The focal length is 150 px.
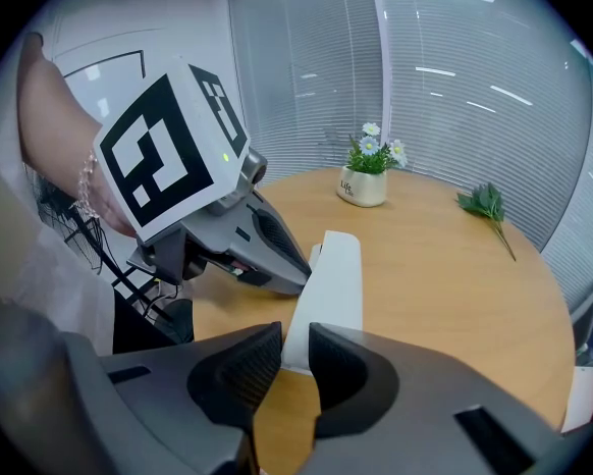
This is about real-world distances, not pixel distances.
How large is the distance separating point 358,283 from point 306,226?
17.7 cm

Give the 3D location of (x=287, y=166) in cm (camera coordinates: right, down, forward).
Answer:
(-6.9, -58.6, 121.9)

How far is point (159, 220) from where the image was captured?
81mm

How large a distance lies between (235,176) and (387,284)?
0.689 feet

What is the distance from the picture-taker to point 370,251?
23.8 centimetres

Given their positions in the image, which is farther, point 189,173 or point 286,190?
point 286,190

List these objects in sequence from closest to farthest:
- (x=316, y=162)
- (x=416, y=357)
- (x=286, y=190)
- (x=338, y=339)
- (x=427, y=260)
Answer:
1. (x=416, y=357)
2. (x=338, y=339)
3. (x=427, y=260)
4. (x=286, y=190)
5. (x=316, y=162)

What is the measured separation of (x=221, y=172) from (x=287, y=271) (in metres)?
0.100

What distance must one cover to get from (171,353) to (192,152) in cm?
8.9

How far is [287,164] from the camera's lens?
3.960 feet

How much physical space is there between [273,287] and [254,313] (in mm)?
54

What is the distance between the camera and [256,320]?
0.513 feet

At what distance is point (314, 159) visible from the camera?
1046 millimetres

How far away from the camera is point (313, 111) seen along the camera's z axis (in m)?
0.851

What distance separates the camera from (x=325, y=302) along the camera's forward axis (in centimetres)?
13.0

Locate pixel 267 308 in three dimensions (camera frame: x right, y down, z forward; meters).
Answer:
(-0.034, 0.084, 0.169)

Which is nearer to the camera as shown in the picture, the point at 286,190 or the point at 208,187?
the point at 208,187

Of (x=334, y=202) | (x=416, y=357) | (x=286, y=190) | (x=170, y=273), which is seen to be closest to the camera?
(x=416, y=357)

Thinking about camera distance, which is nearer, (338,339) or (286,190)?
(338,339)

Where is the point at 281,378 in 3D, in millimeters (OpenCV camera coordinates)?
(-13, 130, 110)

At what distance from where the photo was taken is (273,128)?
42.95 inches

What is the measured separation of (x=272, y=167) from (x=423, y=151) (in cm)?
112.8

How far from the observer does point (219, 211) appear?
0.103 metres
